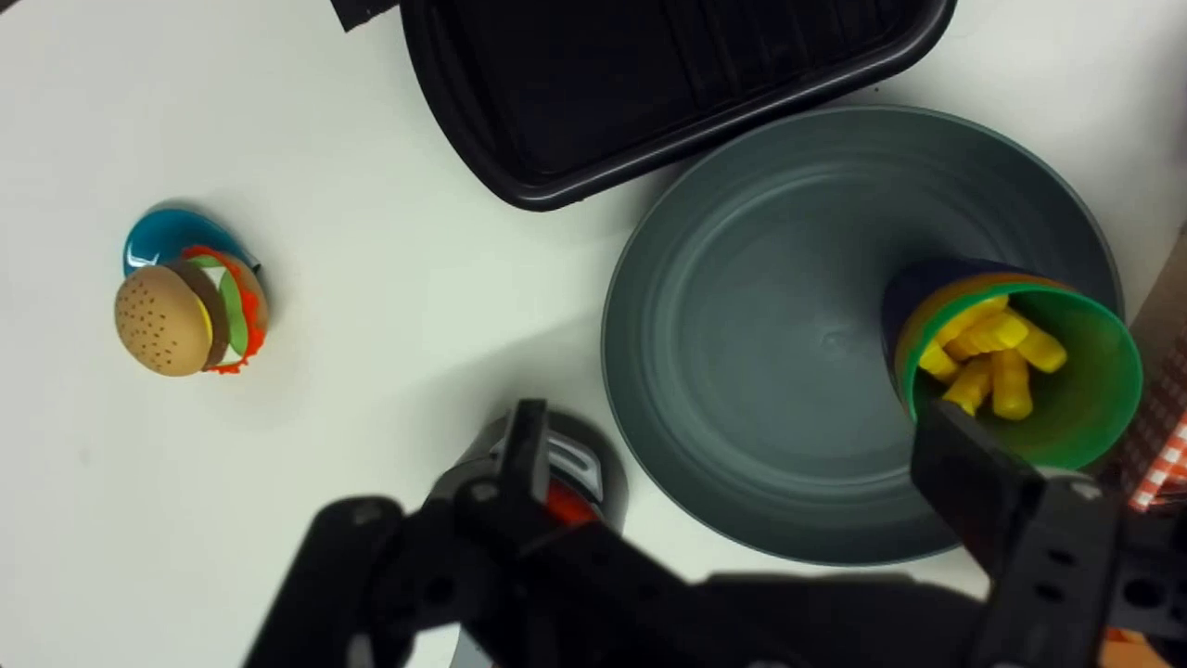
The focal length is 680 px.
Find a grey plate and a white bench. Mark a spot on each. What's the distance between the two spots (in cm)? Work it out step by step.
Grey plate: at (770, 372), depth ≈ 39.0 cm
White bench: at (351, 204), depth ≈ 40.9 cm
Gap across the image ≈ 26.6 cm
Depth gap = 40.9 - 39.0 = 1.9 cm
Straight-line distance = √(gap across the image² + depth gap²) = √(26.6² + 1.9²) = 26.7 cm
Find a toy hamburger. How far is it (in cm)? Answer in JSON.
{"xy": [190, 315], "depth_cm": 37.9}
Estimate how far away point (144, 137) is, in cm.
42.0
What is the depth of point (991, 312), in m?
0.282
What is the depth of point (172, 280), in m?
0.381
